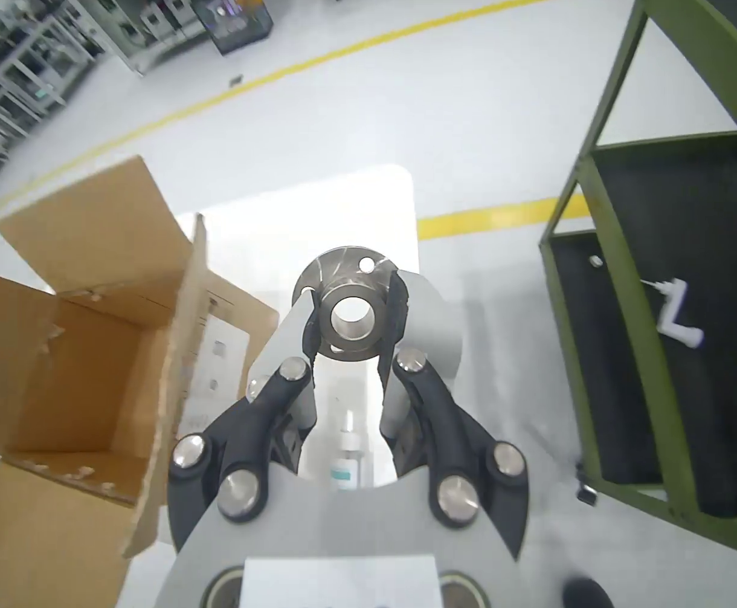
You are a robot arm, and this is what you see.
Of the grey metal flanged bushing @ (332,278) and the green metal rack @ (617,376), the one nearer the lens is the grey metal flanged bushing.
Given the spot at (299,153) and the spot at (71,116), the farther one from the lens is the spot at (71,116).
The range from the camera to the spot at (69,83) is 309 centimetres.
Of the spot at (448,70) and the spot at (58,173), the camera is closer to the spot at (448,70).
Seen from the camera, of the spot at (428,547) and the spot at (528,176) the further one is the spot at (528,176).
Measured point to point, the spot at (299,153) and the grey metal flanged bushing @ (332,278) are 165 centimetres apart.
